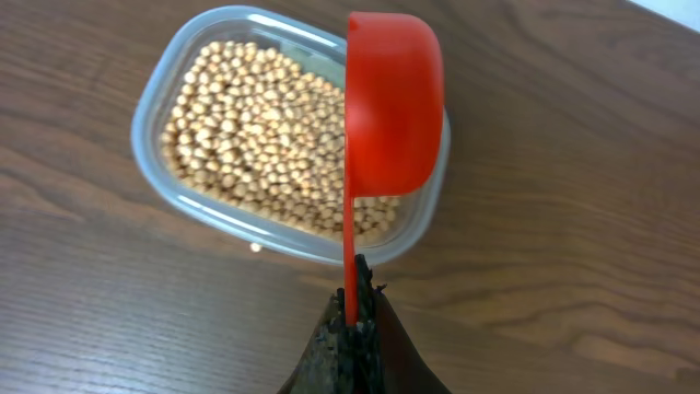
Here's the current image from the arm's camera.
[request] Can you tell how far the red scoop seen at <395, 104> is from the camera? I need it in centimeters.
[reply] 9.8
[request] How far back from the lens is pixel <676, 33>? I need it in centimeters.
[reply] 39.0
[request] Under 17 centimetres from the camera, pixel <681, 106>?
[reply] No.
